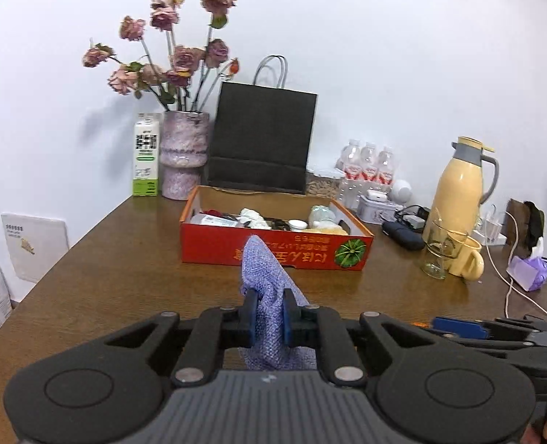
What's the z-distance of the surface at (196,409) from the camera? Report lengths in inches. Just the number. 1.8
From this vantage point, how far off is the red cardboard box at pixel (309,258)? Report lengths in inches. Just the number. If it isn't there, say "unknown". 17.7
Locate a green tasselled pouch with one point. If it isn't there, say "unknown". unknown
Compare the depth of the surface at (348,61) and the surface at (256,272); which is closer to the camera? surface at (256,272)
